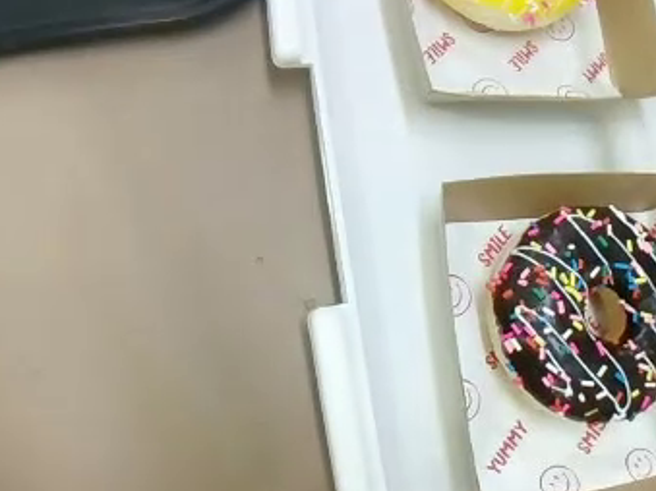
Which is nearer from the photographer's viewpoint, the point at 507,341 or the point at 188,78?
the point at 507,341

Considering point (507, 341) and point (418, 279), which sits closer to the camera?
point (507, 341)

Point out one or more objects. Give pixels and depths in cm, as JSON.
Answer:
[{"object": "donut", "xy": [596, 314], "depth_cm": 26.7}]

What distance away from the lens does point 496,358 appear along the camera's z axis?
0.938ft

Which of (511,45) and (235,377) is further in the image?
(511,45)

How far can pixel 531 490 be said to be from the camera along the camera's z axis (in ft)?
0.901

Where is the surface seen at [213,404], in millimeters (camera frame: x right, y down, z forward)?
(-46, 62, 271)

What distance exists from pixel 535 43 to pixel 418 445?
198 millimetres

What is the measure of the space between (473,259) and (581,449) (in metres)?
0.099

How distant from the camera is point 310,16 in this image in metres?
0.286

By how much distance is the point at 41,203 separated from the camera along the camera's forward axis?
10.72 inches

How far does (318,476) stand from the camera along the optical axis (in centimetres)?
27.3

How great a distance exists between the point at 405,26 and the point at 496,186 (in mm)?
88

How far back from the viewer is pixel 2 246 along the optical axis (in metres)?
0.267

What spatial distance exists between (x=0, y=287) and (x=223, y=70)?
5.09 inches

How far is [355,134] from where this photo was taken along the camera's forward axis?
29.5 cm

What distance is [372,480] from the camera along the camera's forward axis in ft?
0.830

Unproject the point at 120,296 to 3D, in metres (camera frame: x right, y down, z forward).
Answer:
(-0.083, 0.019, 0.272)
